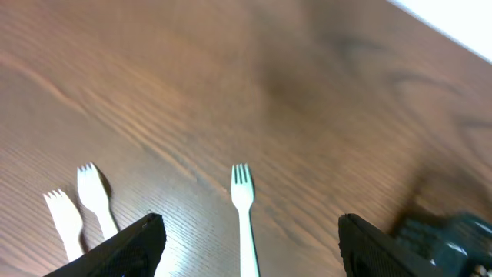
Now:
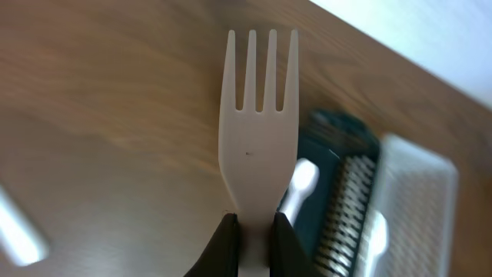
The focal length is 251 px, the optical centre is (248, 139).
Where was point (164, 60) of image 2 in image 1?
[278, 108]
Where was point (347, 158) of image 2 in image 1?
[484, 265]
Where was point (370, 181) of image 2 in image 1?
out of view
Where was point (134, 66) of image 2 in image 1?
[247, 112]
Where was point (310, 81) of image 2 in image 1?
[445, 151]
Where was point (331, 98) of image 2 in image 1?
[469, 175]
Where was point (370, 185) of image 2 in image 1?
out of view
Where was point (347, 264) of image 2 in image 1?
out of view
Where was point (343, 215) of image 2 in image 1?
out of view
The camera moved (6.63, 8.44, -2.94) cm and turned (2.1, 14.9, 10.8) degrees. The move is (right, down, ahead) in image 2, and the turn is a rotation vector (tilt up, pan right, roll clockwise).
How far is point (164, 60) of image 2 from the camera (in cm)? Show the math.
Match in image 1: (278, 108)
Lens distortion: small
With the camera's turn undone = (278, 108) rotated by (-2.1, -14.9, -10.8) degrees = (207, 118)
Parallax in y = 118 - 60 = 58 px
Pixels from centre = 118 - 139 = -21 px
Depth = (focal length * move down - pixels from centre * move ahead) / parallax = (251 * 8.44 - (-21) * (-2.94)) / 58 = (2118.44 - 61.74) / 58 = 2056.7 / 58 = 35.5 cm
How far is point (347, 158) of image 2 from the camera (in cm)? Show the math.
Match in image 1: (484, 265)
Lens distortion: small
With the camera's turn undone = (484, 265) rotated by (-2.1, -14.9, -10.8) degrees = (401, 219)
Parallax in y = 219 - 158 = 61 px
Pixels from centre = 219 - 139 = 80 px
Depth = (focal length * move down - pixels from centre * move ahead) / parallax = (251 * 8.44 - 80 * (-2.94)) / 61 = (2118.44 - (-235.2)) / 61 = 2353.64 / 61 = 38.6 cm
